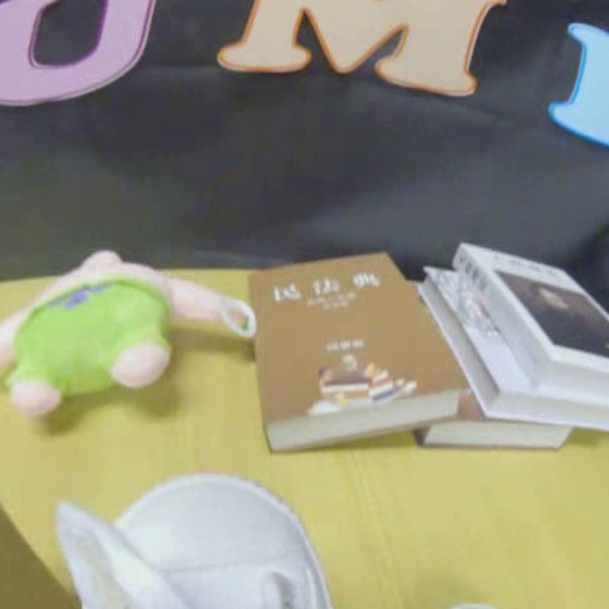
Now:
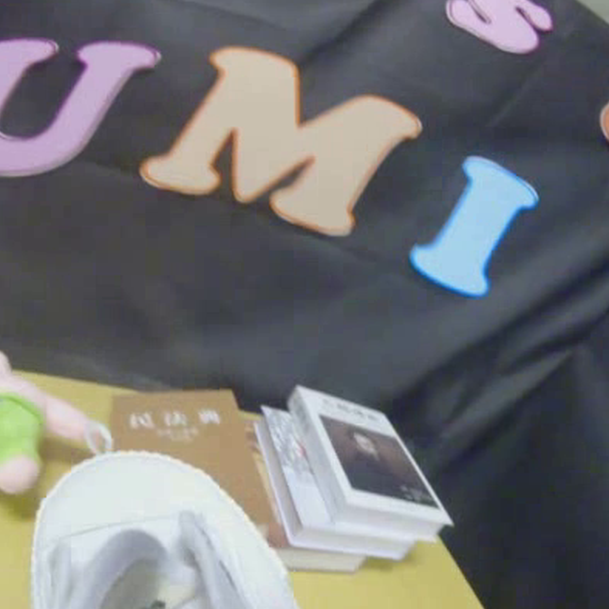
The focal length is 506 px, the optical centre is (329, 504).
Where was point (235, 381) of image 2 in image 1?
[388, 245]
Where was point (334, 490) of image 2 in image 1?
[532, 348]
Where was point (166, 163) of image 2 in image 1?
[243, 48]
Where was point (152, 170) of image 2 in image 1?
[231, 57]
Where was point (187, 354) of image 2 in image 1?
[326, 225]
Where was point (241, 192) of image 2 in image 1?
[339, 63]
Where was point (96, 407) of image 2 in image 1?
[230, 284]
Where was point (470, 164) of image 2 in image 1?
[575, 29]
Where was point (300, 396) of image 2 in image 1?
[467, 253]
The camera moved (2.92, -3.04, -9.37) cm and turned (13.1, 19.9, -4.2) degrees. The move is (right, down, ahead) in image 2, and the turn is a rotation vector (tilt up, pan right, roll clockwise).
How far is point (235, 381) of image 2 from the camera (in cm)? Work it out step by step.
In image 1: (388, 245)
Lens distortion: too large to triangulate
Depth ~ 91.6 cm
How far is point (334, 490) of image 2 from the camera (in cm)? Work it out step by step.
In image 1: (532, 348)
Lens distortion: too large to triangulate
Depth ~ 59.2 cm
